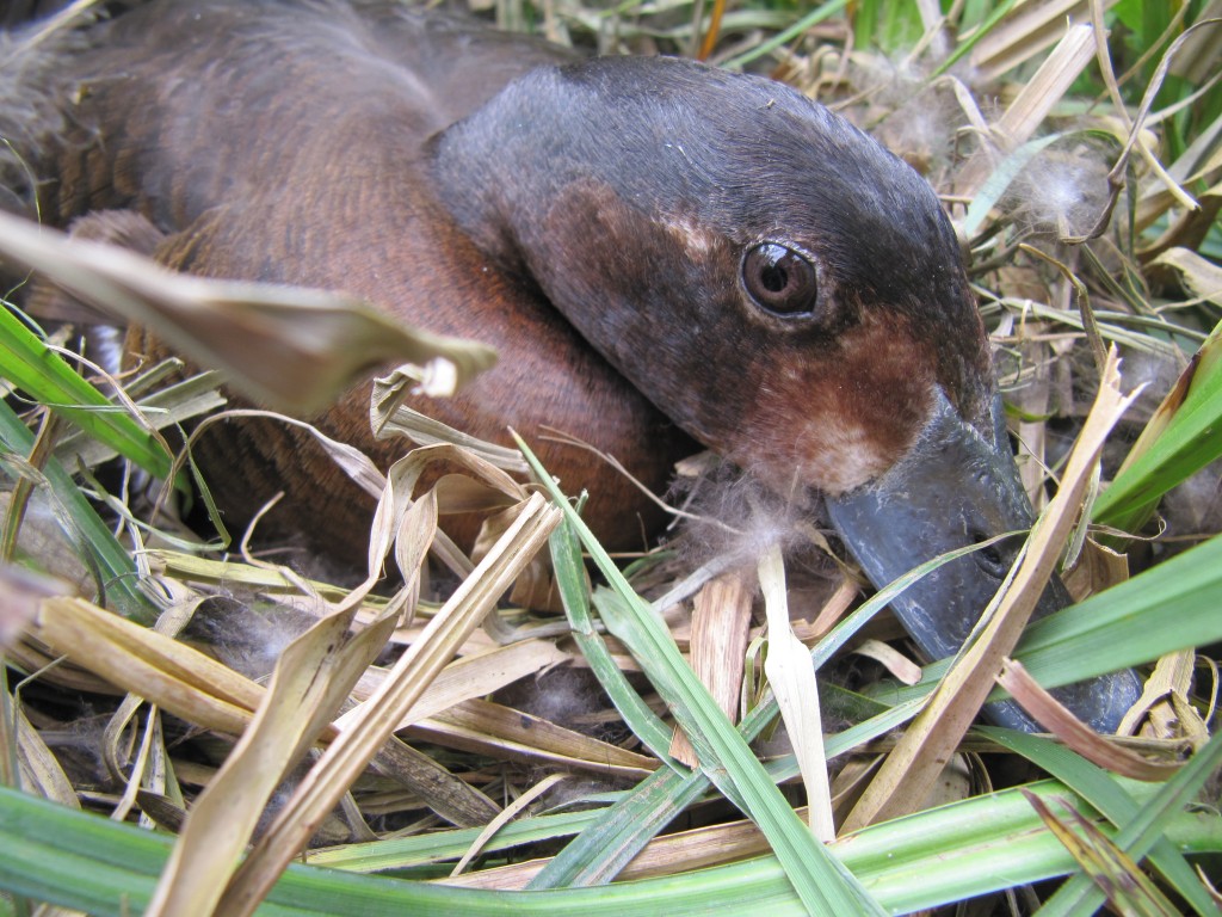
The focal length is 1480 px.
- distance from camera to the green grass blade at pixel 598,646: 0.207 metres.
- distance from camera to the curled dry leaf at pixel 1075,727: 0.171 metres.
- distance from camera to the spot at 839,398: 0.214 metres.
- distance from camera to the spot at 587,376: 0.236 metres.
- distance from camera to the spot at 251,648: 0.211 metres.
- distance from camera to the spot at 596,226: 0.227 metres.
